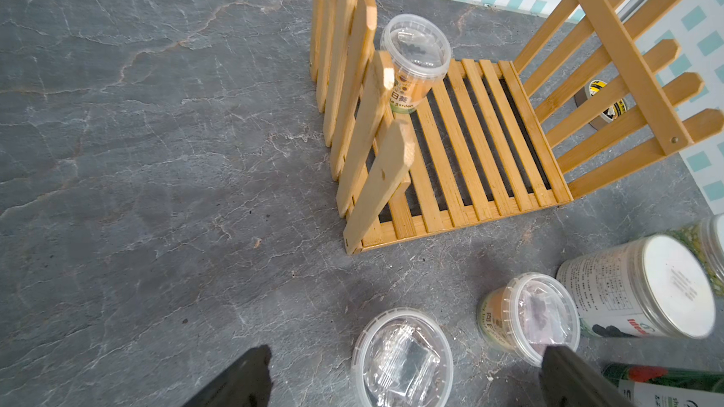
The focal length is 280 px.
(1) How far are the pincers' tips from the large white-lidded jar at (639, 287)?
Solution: Estimated at 251 mm.
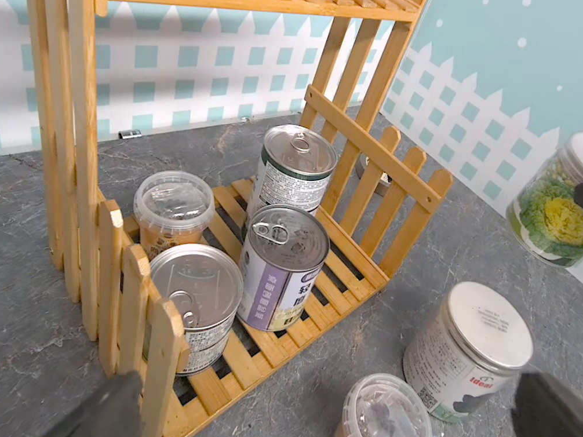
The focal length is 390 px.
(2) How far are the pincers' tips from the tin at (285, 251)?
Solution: Estimated at 238 mm.
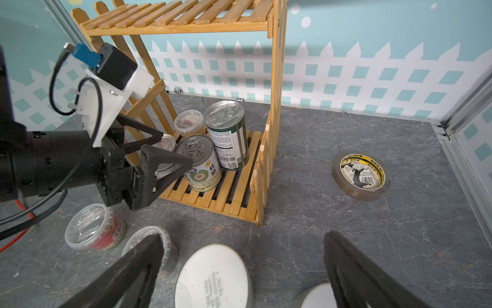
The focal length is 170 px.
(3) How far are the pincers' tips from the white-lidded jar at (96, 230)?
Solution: Estimated at 324 mm.
